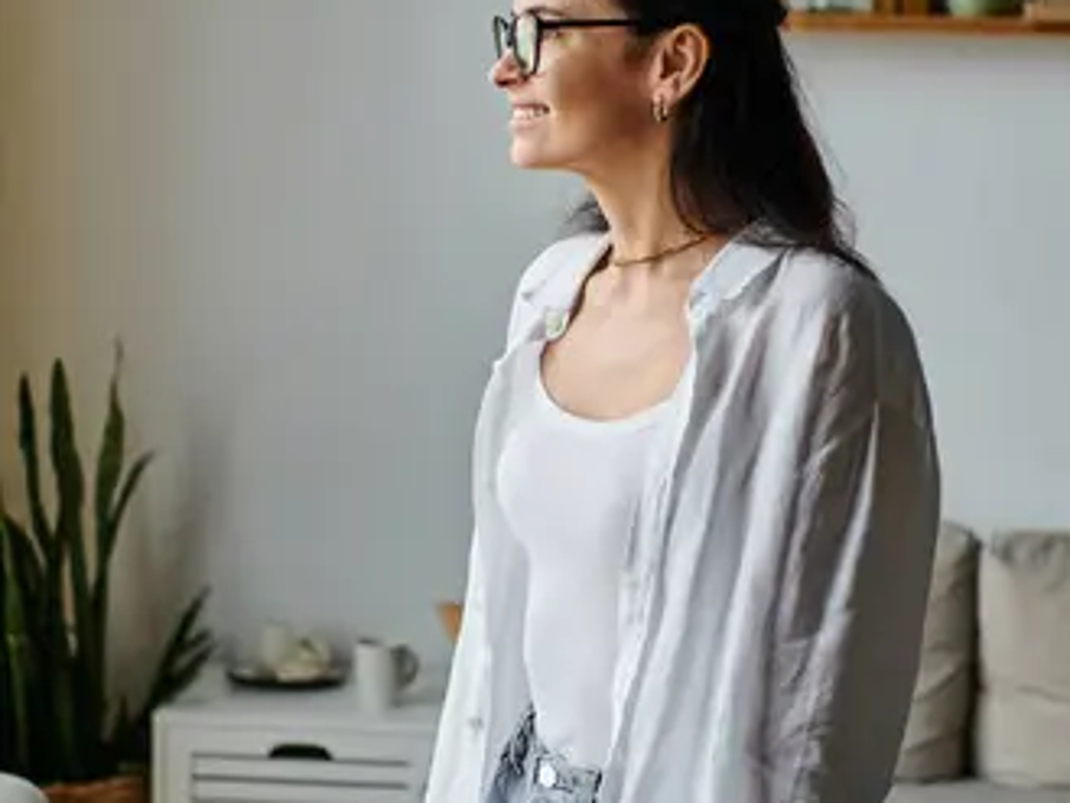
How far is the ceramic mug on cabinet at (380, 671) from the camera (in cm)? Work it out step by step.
Endpoints: (383, 640), (383, 712)
Real size ≈ 10.7 cm
Apparent size = 712 - 640 = 72 px
Focal length ≈ 2530 px
Depth = focal length * real size / apparent size = 2530 * 10.7 / 72 = 376.0 cm
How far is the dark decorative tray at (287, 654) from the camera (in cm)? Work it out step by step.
Endpoints: (225, 662), (349, 662)
Real size ≈ 19.3 cm
Apparent size = 349 - 225 = 124 px
Depth = focal length * real size / apparent size = 2530 * 19.3 / 124 = 393.8 cm
